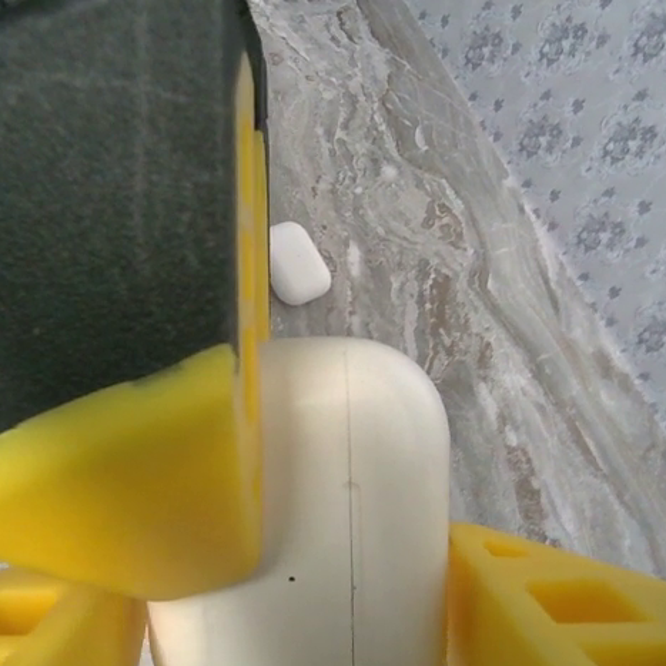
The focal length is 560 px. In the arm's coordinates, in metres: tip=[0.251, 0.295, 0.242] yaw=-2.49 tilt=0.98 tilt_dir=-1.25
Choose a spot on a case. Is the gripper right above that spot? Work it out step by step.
Case: at (354, 485)
Spot straight below the gripper: (290, 553)
Offset right in the picture ≈ -0.003 m
Offset up in the picture ≈ 0.006 m
Picture right, in the arm's axes = (cos(yaw), sin(yaw)) = (cos(-2.49), sin(-2.49)) = (-0.795, -0.606)
Picture up, in the arm's axes = (-sin(yaw), cos(yaw)) = (0.606, -0.795)
Move = offset right × picture right + offset up × picture up = -0.003 × (-0.795, -0.606) + 0.006 × (0.606, -0.795) = (0.006, -0.003) m
Goal = tip + move = (0.251, 0.295) + (0.006, -0.003) = (0.257, 0.292) m
Distance to move = √(0.006² + (-0.003)²) = 0.007 m
Lined up (within 0.02 m)? 0.007 < 0.02, so yes
